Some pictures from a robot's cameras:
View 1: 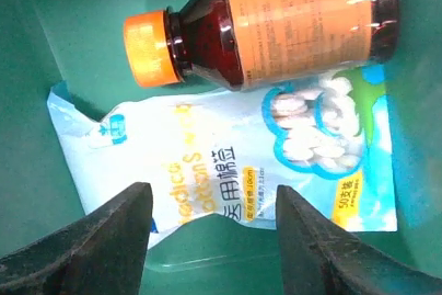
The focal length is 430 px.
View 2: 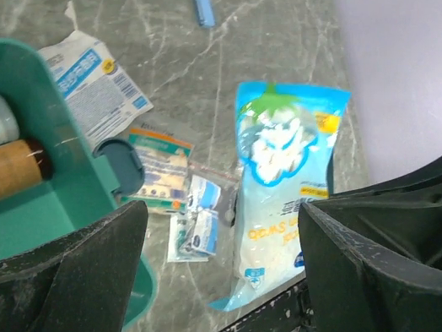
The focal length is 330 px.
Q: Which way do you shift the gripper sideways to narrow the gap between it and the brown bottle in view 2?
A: left
